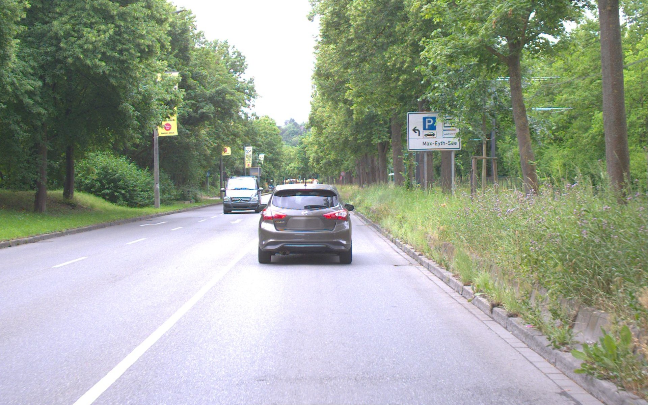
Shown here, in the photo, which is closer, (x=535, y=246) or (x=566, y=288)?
(x=566, y=288)

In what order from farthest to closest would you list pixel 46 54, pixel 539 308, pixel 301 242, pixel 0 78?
pixel 46 54 → pixel 0 78 → pixel 301 242 → pixel 539 308

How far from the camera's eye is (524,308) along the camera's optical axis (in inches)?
476

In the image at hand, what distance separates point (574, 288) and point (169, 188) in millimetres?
55951

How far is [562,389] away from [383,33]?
100 feet

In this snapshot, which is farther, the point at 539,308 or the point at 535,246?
the point at 535,246

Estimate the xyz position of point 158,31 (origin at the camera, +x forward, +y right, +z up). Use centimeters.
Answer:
(4485, -636, 641)

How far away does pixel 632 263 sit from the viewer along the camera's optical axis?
9.07 meters

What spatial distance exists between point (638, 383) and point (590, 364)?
75 cm

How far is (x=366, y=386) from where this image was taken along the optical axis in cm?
875

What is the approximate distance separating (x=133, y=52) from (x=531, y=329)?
34262mm

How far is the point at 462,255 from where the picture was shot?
714 inches

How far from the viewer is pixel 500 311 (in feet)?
42.7

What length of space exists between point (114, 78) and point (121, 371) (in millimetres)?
38518

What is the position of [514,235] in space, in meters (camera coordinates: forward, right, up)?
(15.24, 2.54, -0.49)

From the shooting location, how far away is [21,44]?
37.5 meters

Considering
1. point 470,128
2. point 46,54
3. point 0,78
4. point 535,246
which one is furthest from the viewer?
point 46,54

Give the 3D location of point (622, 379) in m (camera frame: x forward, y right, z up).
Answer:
(7.72, 2.01, -1.20)

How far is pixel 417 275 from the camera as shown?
19190 mm

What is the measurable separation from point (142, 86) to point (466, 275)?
96.7 feet

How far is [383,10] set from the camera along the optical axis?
3722cm

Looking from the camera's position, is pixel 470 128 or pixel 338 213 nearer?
pixel 338 213

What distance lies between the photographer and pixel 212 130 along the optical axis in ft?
261
